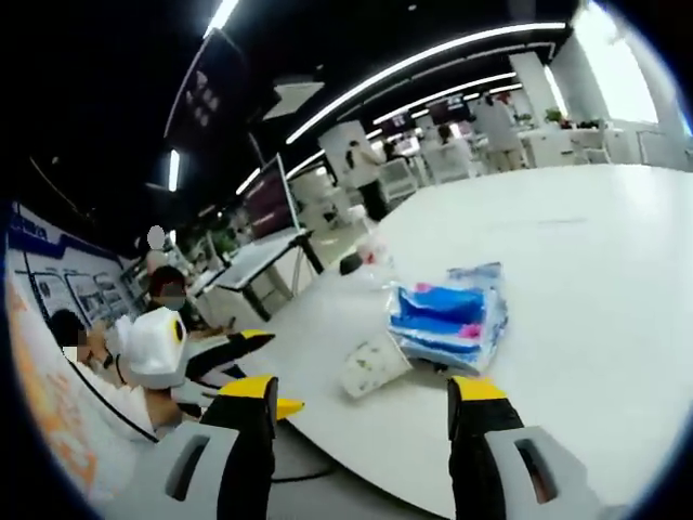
Q: which is deeper the spot at pixel (410, 231) or the spot at pixel (483, 308)
A: The spot at pixel (410, 231).
Q: So how far away from us is the spot at pixel (364, 391) in this picture?
A: 9.9 in.
Q: At what distance from the camera does the spot at pixel (408, 346) appear?
A: 9.8 in.
Q: Depth estimate for the spot at pixel (289, 106), please.
A: 109.0 in.
